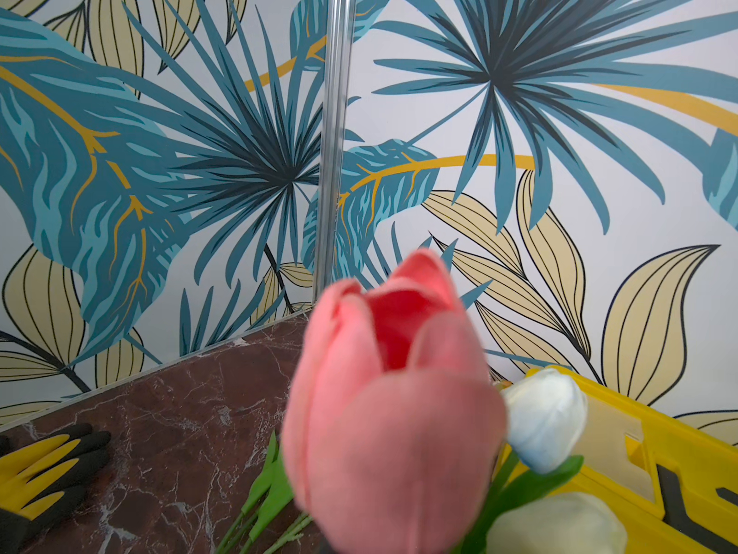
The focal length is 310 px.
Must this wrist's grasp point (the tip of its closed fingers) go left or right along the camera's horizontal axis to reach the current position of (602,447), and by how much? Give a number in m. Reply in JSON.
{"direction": "right", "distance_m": 0.208}

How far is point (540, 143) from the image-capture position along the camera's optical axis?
0.39 meters

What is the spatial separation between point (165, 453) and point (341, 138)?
56.0 cm

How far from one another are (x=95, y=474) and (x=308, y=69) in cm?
62.8

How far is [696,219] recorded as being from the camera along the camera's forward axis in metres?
0.31

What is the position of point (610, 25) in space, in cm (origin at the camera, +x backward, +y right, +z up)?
(-32.3, 26.1, 25.3)

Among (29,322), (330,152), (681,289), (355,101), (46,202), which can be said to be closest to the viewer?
(681,289)

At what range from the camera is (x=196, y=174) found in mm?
502

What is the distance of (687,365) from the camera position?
0.34 meters

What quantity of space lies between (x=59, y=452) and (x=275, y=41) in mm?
593

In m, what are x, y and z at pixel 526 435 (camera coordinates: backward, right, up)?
(-0.134, 0.069, -0.064)

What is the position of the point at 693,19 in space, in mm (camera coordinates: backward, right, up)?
(-283, 310, 228)

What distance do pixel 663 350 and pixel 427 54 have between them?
0.49 meters

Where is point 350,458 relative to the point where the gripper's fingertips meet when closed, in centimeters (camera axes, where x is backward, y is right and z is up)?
(2.9, -0.8, 1.3)

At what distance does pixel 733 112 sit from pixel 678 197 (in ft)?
0.25

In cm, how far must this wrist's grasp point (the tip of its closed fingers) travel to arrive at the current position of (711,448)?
39.1

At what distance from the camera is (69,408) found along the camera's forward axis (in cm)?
44.1

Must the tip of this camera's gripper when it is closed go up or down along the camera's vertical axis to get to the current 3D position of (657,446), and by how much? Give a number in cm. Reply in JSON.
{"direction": "down", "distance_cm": 9.9}

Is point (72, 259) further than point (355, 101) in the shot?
No

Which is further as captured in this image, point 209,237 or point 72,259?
point 209,237

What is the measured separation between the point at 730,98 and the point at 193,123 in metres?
0.63

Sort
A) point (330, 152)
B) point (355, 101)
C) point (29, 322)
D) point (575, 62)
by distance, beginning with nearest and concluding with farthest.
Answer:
point (575, 62) → point (29, 322) → point (355, 101) → point (330, 152)

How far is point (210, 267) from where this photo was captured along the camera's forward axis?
57.9 cm

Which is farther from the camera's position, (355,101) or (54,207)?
(355,101)

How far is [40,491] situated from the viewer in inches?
13.16

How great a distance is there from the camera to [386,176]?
1.902 ft

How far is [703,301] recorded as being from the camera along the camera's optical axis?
32.0 centimetres
